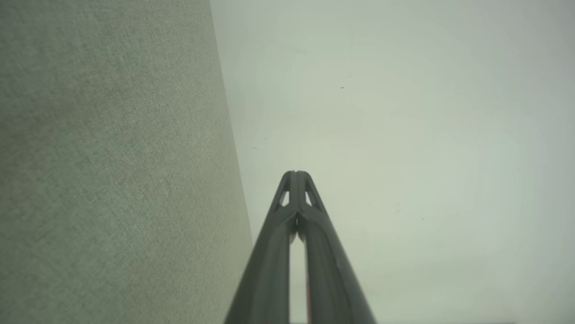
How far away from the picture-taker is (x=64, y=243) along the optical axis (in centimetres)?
12.0

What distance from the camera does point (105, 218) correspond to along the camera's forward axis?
0.480 feet

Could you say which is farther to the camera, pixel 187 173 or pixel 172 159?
pixel 187 173

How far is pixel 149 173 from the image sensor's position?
18.8 cm

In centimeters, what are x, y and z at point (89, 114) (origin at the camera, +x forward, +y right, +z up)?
(13.3, -12.7, 3.6)

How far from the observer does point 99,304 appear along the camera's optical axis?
5.59 inches

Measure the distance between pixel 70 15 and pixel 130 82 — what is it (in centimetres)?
5.3

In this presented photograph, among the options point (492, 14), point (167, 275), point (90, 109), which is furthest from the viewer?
point (492, 14)

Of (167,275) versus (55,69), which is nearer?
(55,69)

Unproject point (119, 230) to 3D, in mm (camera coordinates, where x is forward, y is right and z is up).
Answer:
(158, -126, -45)

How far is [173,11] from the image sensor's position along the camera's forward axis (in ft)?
0.744

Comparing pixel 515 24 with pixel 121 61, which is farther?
pixel 515 24

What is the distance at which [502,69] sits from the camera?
450 millimetres

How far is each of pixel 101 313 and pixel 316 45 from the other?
52.1 cm

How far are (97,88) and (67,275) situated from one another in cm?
11.9

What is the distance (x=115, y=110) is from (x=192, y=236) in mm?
167

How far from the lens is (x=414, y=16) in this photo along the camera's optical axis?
16.57 inches

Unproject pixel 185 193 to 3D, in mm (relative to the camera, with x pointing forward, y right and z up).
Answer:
(249, -118, -26)

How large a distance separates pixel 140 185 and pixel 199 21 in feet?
0.824

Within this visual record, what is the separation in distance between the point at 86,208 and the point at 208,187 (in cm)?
17.6

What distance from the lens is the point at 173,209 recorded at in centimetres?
22.4

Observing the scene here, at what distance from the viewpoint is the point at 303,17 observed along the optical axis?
43.0cm

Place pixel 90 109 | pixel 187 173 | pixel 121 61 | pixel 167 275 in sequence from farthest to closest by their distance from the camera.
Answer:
pixel 187 173
pixel 167 275
pixel 121 61
pixel 90 109
